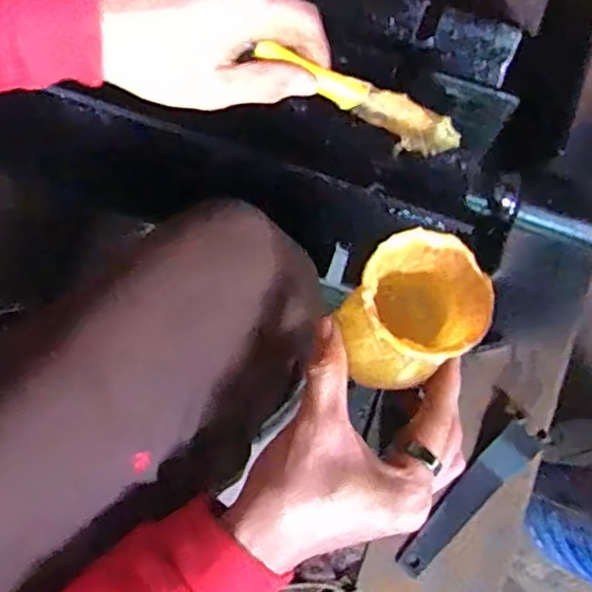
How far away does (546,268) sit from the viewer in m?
0.514

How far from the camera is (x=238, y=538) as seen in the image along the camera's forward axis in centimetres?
28.8

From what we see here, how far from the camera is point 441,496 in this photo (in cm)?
45.3

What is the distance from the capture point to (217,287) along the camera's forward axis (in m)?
0.342

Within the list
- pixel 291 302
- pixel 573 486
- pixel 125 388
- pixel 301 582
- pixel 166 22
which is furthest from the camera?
pixel 301 582

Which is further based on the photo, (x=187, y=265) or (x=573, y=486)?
(x=573, y=486)

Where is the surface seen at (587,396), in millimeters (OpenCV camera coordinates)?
(318, 110, 675)

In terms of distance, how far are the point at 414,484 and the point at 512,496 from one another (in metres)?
0.204

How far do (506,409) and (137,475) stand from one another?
28.1 cm

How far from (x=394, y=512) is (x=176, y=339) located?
0.470 feet

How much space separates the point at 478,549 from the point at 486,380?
121 millimetres

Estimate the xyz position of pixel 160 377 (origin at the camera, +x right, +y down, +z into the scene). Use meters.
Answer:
(-0.073, 0.044, 0.332)

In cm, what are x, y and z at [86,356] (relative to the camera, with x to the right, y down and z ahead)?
(-11.1, 3.2, 32.9)

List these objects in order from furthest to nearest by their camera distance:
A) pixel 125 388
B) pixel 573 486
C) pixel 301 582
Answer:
pixel 301 582 > pixel 573 486 > pixel 125 388

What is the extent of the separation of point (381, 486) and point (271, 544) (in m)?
0.058

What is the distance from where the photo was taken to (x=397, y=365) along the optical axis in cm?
29.4

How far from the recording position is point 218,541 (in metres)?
0.292

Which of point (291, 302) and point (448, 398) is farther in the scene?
point (291, 302)

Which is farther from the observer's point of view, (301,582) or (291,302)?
(301,582)

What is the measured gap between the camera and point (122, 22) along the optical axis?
280 mm

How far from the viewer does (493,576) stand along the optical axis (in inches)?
17.22

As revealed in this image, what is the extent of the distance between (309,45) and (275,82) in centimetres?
2.6

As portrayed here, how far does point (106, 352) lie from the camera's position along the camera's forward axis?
12.99 inches
